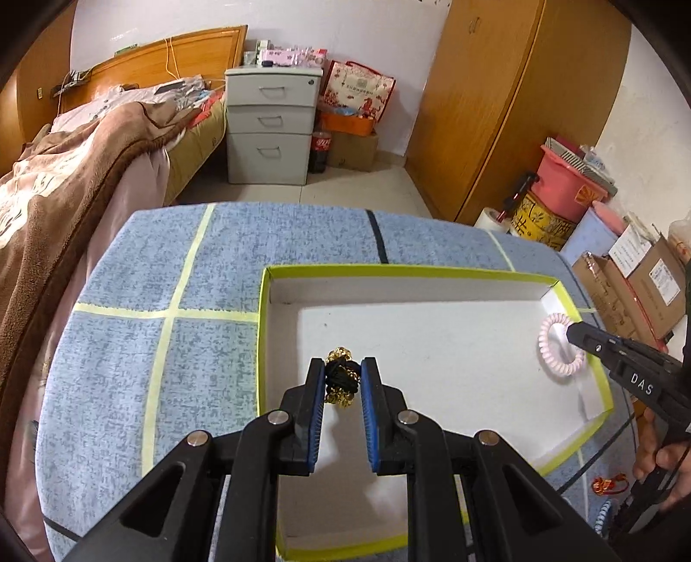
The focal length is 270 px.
Where along the depth axis is the wooden wardrobe near (510, 100), counting from the camera?
A) 36.3 inches
B) 22.2 inches
B)
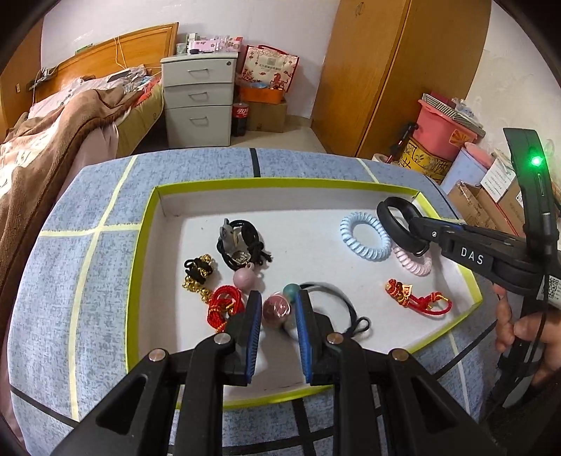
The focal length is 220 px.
Where along the depth axis is the red knotted charm near (415, 301), counting from the camera?
A) 10.7 inches
B) 20.0 inches
C) 3.1 inches
D) 5.7 inches
D)
